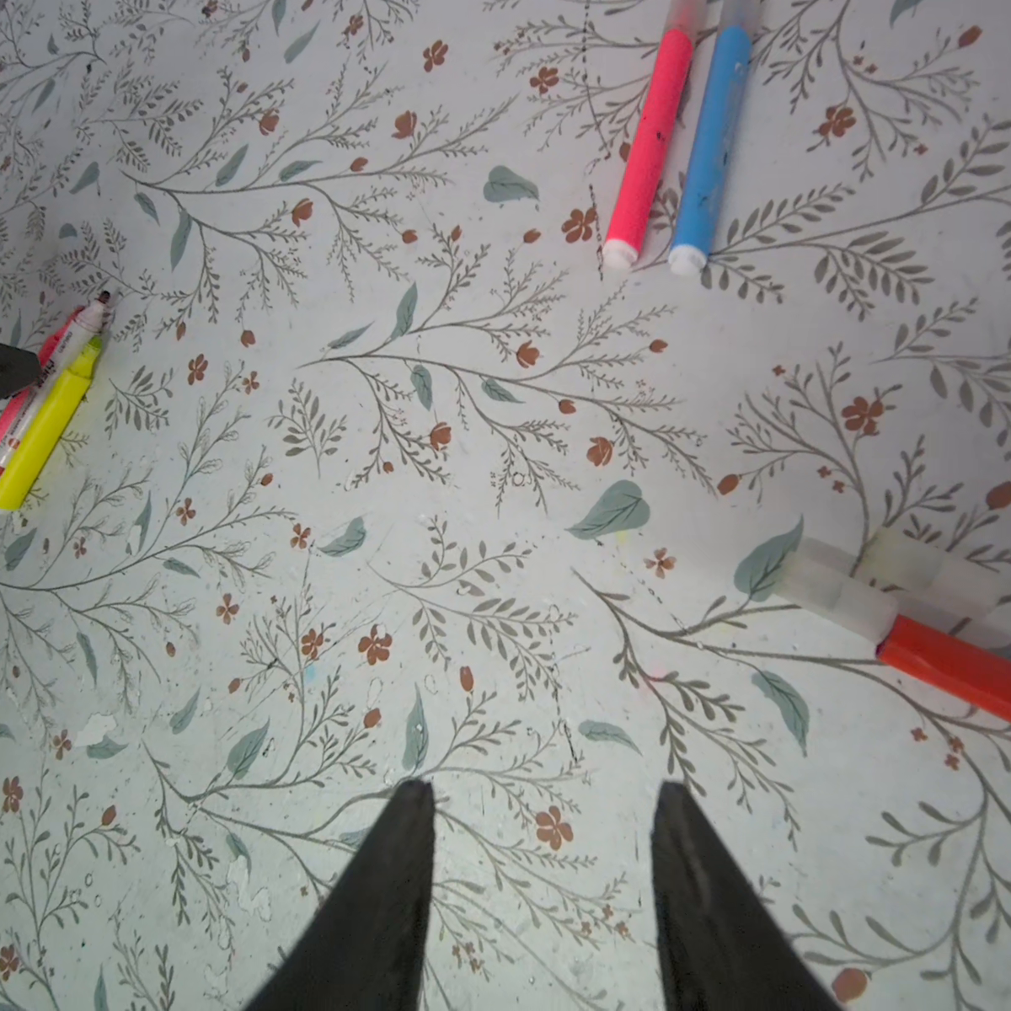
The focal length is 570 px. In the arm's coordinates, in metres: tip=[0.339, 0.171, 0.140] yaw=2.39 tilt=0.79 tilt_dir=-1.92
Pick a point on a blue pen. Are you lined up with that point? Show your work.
Blue pen: pixel (730, 57)
Spot straight below the gripper: (662, 719)
Gap right in the picture ≈ 0.046 m
Gap up in the picture ≈ 0.245 m
Picture right, in the arm's axes = (cos(yaw), sin(yaw)) = (cos(2.39), sin(2.39)) = (-0.731, 0.683)
Picture up, in the arm's axes = (-sin(yaw), cos(yaw)) = (-0.683, -0.731)
Move = gap right × picture right + gap up × picture up = 0.046 × (-0.731, 0.683) + 0.245 × (-0.683, -0.731) = (-0.201, -0.148) m
Target = tip + move = (0.339, 0.171) + (-0.201, -0.148) = (0.138, 0.023) m
Length of the move = √((-0.201)² + (-0.148)²) = 0.250 m
Lined up (within 0.02 m)? 0.250 ≥ 0.02, so no
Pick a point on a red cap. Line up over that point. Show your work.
Red cap: pixel (922, 650)
Spot straight below the gripper: (662, 719)
Gap right in the picture ≈ 0.082 m
Gap up in the picture ≈ 0.023 m
Picture right, in the arm's axes = (cos(yaw), sin(yaw)) = (cos(2.39), sin(2.39)) = (-0.731, 0.683)
Picture up, in the arm's axes = (-sin(yaw), cos(yaw)) = (-0.683, -0.731)
Move = gap right × picture right + gap up × picture up = 0.082 × (-0.731, 0.683) + 0.023 × (-0.683, -0.731) = (-0.076, 0.039) m
Target = tip + move = (0.339, 0.171) + (-0.076, 0.039) = (0.263, 0.210) m
Length of the move = √((-0.076)² + 0.039²) = 0.085 m
Already lined up (within 0.02 m)? 0.085 ≥ 0.02, so no
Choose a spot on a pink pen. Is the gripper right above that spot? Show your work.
Pink pen: pixel (646, 159)
Spot straight below the gripper: (662, 719)
Gap right in the picture ≈ 0.009 m (measured parallel to the ground, though from here the point appears left of the landing spot)
Gap up in the picture ≈ 0.211 m
Picture right, in the arm's axes = (cos(yaw), sin(yaw)) = (cos(2.39), sin(2.39)) = (-0.731, 0.683)
Picture up, in the arm's axes = (-sin(yaw), cos(yaw)) = (-0.683, -0.731)
Move = gap right × picture right + gap up × picture up = 0.009 × (-0.731, 0.683) + 0.211 × (-0.683, -0.731) = (-0.151, -0.148) m
Target = tip + move = (0.339, 0.171) + (-0.151, -0.148) = (0.188, 0.023) m
Length of the move = √((-0.151)² + (-0.148)²) = 0.211 m
Lined up (within 0.02 m)? 0.211 ≥ 0.02, so no
